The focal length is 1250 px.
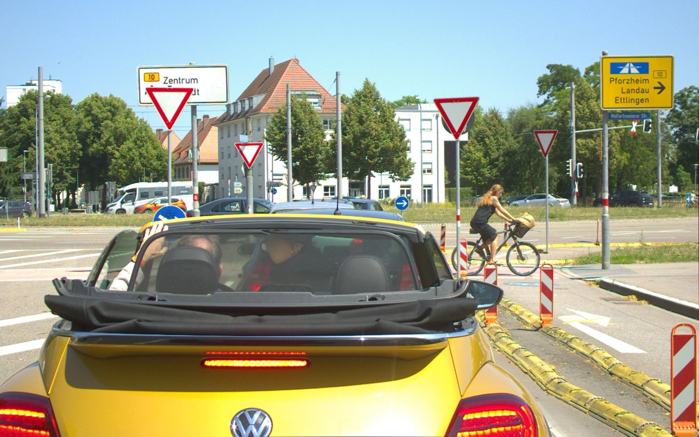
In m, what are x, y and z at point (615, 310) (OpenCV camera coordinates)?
(3.69, 1.32, 17.19)

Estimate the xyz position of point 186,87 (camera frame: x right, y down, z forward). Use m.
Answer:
(-2.73, -2.13, 21.28)

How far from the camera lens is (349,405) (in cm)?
344

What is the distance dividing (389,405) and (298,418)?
0.83 ft

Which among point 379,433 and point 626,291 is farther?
point 626,291

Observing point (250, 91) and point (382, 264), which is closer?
point (382, 264)

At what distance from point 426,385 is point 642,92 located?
75.5 ft

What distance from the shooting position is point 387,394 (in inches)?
136

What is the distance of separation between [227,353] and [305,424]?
354 mm

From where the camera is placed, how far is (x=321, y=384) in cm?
348

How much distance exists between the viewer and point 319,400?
11.2 ft

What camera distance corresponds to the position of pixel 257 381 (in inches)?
139

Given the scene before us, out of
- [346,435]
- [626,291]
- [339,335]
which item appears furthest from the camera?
[626,291]

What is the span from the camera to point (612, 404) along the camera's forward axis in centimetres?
876

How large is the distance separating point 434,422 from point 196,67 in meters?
22.6

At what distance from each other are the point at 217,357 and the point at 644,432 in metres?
5.18

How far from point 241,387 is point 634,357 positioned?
9309mm

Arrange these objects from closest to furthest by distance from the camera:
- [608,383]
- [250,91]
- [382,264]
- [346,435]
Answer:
[346,435] < [382,264] < [608,383] < [250,91]

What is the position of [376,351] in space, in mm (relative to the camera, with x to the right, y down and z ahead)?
(84, 392, 3597)

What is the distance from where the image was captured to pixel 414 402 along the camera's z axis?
3465 mm

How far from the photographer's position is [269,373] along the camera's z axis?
3420mm

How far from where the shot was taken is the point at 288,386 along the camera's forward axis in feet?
11.4

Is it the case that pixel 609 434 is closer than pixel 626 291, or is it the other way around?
pixel 609 434
